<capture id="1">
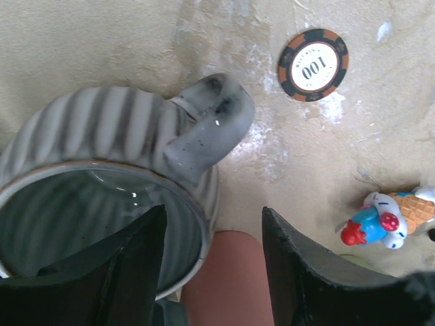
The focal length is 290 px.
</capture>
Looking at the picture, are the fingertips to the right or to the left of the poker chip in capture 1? left
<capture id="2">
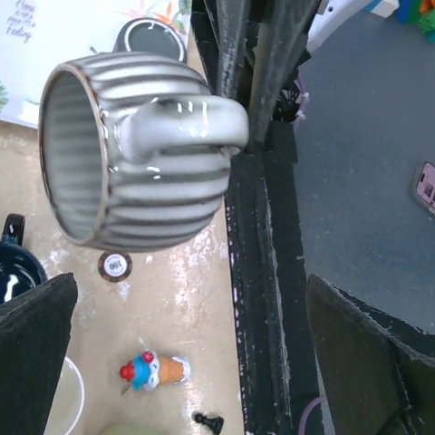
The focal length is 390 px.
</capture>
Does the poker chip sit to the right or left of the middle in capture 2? left
